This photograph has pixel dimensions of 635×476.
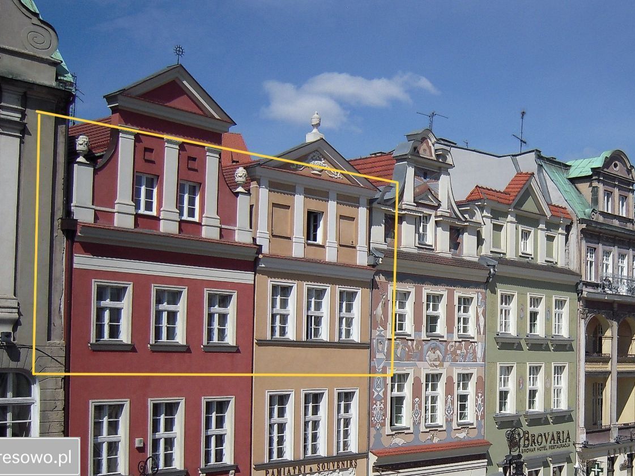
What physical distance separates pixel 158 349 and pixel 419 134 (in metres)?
13.1

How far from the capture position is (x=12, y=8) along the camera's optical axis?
23.0 m

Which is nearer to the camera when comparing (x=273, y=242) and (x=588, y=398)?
(x=273, y=242)

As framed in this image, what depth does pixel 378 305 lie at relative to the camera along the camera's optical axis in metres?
31.9

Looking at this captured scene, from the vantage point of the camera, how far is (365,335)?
31.4m

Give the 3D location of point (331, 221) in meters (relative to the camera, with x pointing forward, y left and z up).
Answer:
(30.53, -0.44, 0.54)

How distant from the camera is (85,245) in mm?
24104

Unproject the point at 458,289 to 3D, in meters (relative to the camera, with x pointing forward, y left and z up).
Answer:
(35.01, -5.30, -1.94)

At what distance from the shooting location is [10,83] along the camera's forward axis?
74.2ft

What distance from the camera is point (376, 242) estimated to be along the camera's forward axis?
105 ft

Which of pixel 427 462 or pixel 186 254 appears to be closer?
pixel 186 254

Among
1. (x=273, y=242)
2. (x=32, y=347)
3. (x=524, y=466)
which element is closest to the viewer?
(x=32, y=347)

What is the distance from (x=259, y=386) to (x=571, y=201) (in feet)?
67.0

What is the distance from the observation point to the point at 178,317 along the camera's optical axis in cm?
2627

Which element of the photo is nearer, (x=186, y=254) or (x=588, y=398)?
(x=186, y=254)

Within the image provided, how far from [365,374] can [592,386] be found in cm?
1684

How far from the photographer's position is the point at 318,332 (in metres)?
30.2

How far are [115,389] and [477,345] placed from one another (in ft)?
52.2

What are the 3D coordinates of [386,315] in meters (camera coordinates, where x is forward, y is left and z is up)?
(32.17, -2.38, -2.68)

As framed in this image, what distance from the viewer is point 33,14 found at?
76.6 feet

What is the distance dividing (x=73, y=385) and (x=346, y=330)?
33.7 ft

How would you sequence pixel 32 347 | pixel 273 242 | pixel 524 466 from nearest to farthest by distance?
pixel 32 347
pixel 273 242
pixel 524 466

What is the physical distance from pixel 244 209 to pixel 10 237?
7466 millimetres
